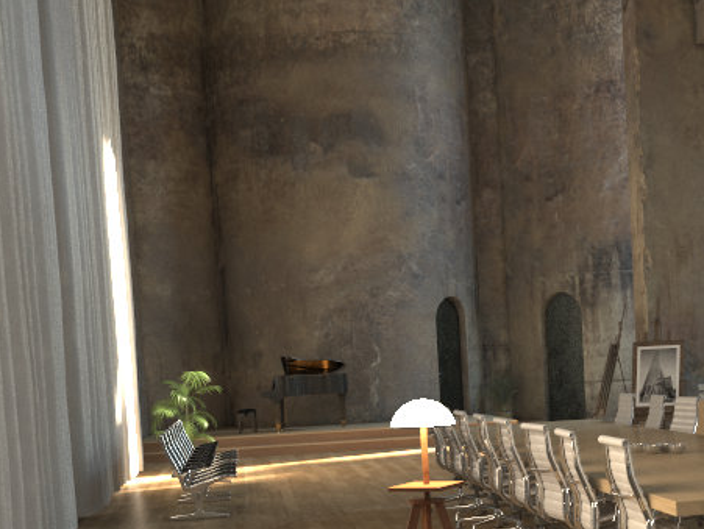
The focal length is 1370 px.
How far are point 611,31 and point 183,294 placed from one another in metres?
9.34

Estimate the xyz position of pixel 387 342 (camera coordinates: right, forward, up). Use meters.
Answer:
(0.66, 25.45, -1.43)

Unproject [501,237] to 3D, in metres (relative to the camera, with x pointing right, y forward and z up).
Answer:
(3.00, 27.72, 0.54)

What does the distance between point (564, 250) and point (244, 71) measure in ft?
22.2

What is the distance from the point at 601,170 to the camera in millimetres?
26142

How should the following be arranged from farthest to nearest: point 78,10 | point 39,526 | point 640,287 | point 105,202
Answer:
point 640,287 → point 105,202 → point 78,10 → point 39,526

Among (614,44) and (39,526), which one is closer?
(39,526)

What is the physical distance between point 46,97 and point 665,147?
917 cm

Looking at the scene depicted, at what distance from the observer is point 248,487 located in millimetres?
16721

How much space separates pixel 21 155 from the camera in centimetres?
1092

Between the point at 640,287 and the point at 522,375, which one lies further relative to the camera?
the point at 522,375

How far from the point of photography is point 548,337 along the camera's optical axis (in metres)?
26.8

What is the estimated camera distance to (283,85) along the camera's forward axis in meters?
25.9

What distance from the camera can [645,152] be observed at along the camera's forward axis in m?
19.4

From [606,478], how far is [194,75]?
2073 centimetres

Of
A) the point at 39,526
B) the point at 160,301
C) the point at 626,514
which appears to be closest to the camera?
the point at 626,514

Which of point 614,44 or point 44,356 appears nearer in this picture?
point 44,356

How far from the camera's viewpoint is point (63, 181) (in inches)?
543

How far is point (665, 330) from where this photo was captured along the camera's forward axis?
63.2 feet

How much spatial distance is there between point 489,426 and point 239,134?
14.2m

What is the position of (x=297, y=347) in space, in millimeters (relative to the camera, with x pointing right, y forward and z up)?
(-994, 25560, -1525)

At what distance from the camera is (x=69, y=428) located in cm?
1358

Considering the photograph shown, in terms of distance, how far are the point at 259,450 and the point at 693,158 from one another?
8425mm
